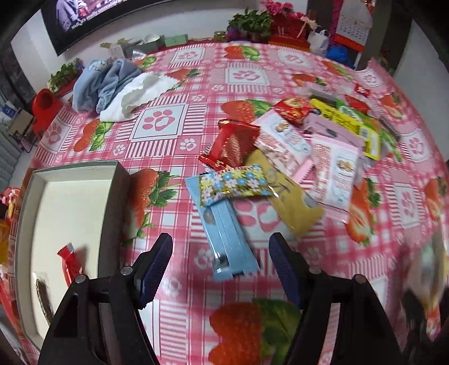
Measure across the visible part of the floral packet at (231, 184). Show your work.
Physical size ≈ 5.9 cm
Edges: (200, 190), (266, 179)
Size in pixels = √((266 - 200)² + (190 - 179)²) = 67 px
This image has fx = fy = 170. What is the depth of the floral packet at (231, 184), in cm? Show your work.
Distance = focal length · physical size / size in pixels = 170 · 5.9 / 67 = 15.0 cm
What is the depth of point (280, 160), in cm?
16.6
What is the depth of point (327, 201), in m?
0.141
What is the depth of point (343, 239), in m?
0.138
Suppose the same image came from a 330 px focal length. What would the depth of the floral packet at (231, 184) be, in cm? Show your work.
Distance = focal length · physical size / size in pixels = 330 · 5.9 / 67 = 29.1 cm
